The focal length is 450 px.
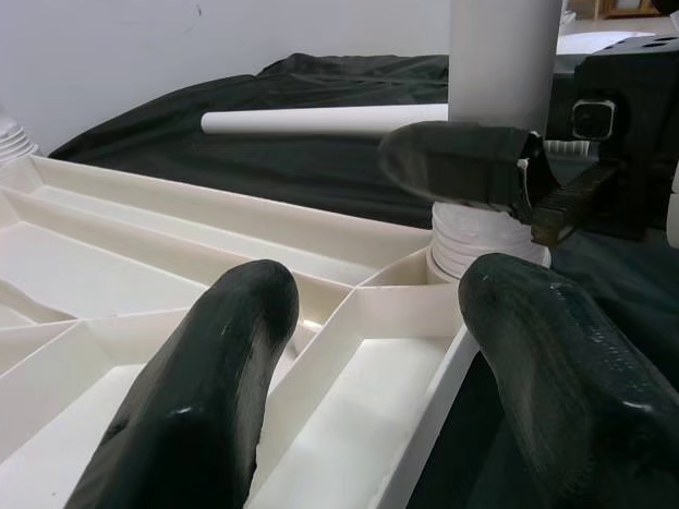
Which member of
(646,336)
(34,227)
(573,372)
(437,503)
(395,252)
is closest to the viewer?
(573,372)

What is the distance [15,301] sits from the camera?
250mm

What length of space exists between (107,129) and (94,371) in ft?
1.247

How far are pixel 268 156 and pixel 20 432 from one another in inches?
11.54

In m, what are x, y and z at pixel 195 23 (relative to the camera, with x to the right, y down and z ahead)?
(-0.189, -0.305, 0.580)

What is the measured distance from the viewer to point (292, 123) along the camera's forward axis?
43.4 cm

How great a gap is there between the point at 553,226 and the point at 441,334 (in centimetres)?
7.5

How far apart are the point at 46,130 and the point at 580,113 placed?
1.668ft

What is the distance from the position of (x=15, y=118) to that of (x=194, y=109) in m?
0.176

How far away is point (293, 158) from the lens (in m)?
0.400

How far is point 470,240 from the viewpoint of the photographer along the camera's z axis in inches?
7.75

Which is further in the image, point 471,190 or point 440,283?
point 440,283

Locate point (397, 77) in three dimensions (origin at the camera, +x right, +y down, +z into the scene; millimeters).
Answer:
(77, -232, 576)

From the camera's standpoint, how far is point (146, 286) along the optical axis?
9.89 inches

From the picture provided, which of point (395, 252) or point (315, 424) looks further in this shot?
point (395, 252)

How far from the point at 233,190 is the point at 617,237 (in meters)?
0.286

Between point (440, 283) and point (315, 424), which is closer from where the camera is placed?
point (315, 424)

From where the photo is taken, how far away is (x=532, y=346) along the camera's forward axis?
0.070 metres

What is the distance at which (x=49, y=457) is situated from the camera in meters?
0.167

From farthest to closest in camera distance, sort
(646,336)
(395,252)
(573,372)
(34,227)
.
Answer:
(34,227)
(395,252)
(646,336)
(573,372)

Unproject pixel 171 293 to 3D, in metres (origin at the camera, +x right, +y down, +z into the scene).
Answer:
(-0.092, 0.022, 0.243)

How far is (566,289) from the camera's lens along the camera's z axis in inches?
2.84

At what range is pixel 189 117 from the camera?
511 mm
